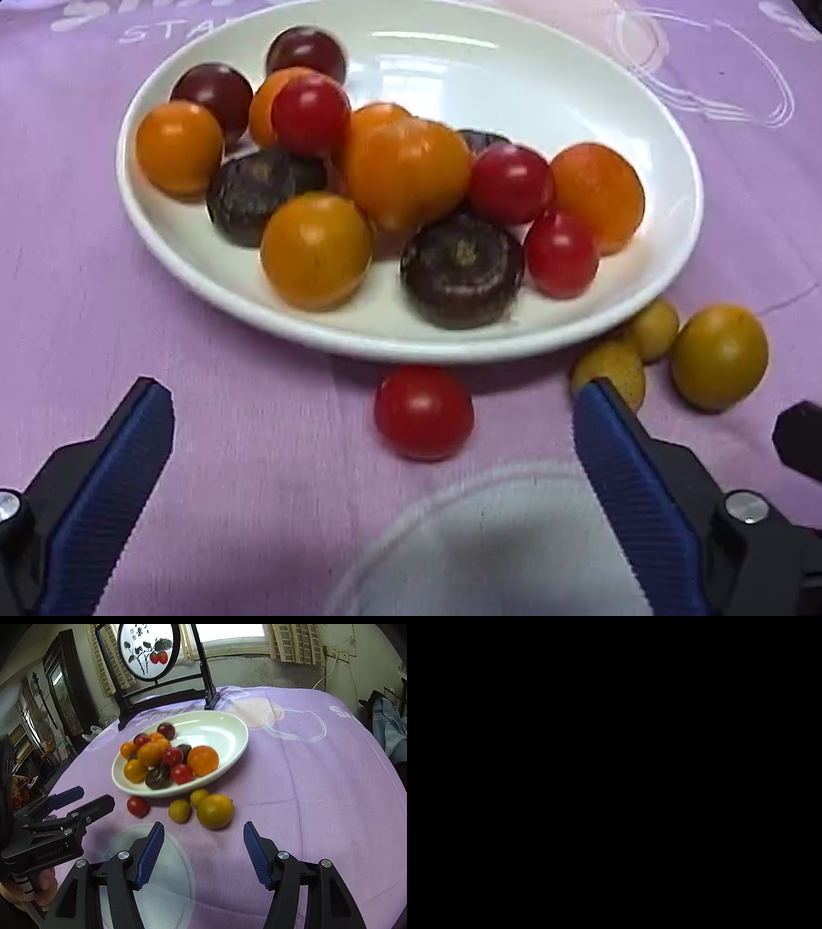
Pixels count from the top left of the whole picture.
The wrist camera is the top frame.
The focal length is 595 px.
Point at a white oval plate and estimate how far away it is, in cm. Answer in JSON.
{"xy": [574, 61], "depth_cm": 30.9}
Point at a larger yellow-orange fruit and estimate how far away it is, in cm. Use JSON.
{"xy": [719, 355], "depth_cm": 17.2}
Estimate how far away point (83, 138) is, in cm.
27.6
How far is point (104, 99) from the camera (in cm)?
29.8
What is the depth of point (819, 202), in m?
0.27
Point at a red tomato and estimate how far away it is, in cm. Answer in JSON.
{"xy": [423, 413], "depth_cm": 16.4}
